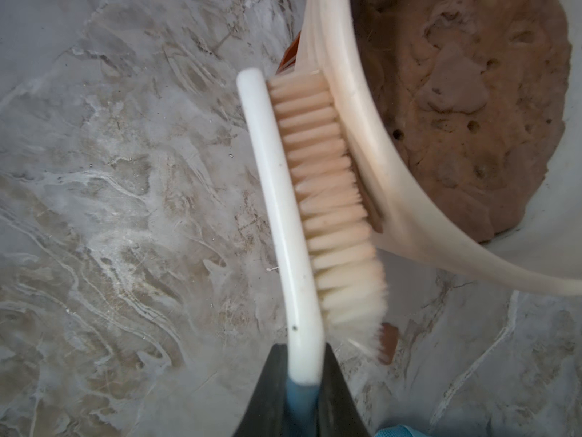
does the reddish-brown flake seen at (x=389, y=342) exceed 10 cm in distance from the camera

Yes

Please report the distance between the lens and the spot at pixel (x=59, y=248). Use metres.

0.220 m

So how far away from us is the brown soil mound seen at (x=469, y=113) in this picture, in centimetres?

14.4 cm

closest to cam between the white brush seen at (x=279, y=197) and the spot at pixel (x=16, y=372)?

The white brush seen at (x=279, y=197)

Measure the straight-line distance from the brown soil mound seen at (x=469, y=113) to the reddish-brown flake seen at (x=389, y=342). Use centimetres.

21.7 cm

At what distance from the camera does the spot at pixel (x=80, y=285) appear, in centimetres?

22.2 cm

